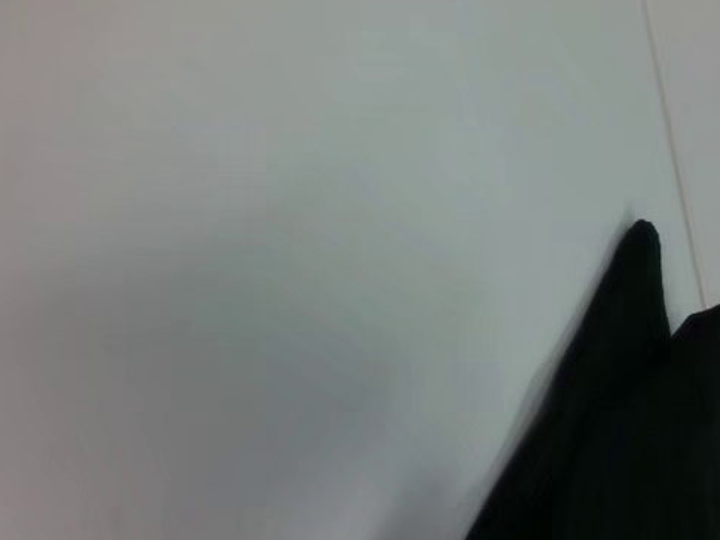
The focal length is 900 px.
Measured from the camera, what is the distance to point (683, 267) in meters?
0.342

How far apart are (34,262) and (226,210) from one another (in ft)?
0.124

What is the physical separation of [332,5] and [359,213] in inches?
1.59

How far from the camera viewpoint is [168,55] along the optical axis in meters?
0.144

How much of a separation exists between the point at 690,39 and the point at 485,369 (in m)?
0.199

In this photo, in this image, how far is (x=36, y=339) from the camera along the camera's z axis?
0.123 metres

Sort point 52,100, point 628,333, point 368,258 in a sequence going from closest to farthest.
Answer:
point 52,100
point 368,258
point 628,333

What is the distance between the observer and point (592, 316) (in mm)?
271

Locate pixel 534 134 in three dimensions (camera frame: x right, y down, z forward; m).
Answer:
(0.047, -0.036, 0.246)

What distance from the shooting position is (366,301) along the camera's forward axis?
0.183 m

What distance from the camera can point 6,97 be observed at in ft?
0.396

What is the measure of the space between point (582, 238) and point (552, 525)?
0.085 m

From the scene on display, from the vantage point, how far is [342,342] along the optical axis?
176 millimetres

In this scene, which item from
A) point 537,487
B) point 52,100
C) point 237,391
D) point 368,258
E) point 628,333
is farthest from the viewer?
point 628,333

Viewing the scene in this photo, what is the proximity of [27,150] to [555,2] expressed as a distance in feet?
0.586

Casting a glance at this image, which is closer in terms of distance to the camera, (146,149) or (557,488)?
(146,149)

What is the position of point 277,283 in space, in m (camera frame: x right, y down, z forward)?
(-0.015, 0.002, 0.162)

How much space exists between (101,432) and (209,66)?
0.202 ft

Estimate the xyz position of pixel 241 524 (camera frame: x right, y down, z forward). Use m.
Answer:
(-0.020, 0.043, 0.153)

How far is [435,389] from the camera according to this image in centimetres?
20.2

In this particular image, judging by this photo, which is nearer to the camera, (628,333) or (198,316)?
(198,316)

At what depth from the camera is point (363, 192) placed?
0.604ft
